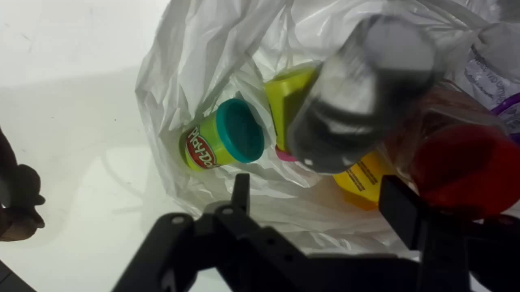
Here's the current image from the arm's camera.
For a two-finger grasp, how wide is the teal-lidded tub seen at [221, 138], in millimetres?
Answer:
40 mm.
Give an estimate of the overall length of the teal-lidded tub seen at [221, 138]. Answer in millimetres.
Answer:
64 mm.
